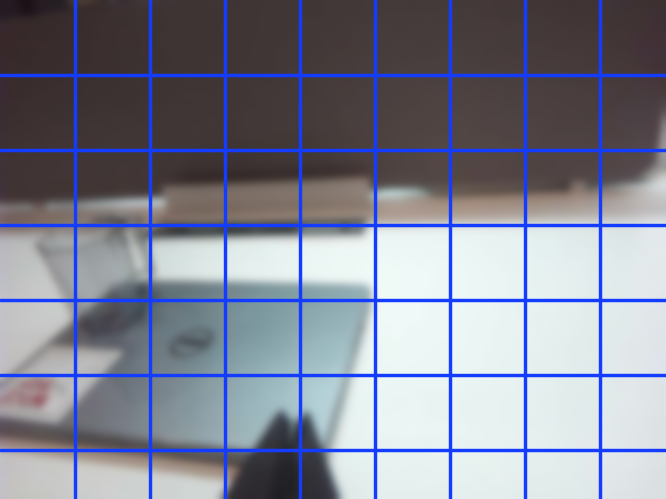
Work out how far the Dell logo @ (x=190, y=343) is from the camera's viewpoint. 47cm
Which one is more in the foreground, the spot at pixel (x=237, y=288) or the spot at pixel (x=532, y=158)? The spot at pixel (x=237, y=288)
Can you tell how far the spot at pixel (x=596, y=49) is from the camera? 63cm
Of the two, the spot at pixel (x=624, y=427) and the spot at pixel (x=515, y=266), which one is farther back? The spot at pixel (x=515, y=266)
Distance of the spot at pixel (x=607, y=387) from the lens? 38cm
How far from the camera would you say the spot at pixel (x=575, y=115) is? 67cm
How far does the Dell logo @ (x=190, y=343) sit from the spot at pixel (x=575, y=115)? 60cm
